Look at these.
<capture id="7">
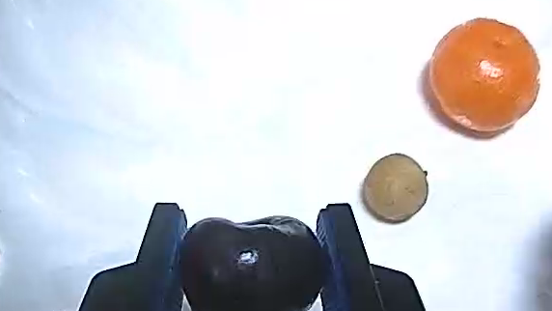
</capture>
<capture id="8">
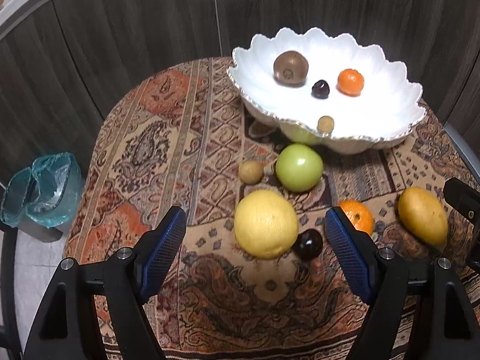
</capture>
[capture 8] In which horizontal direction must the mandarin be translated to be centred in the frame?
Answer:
left
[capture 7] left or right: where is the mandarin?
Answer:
right
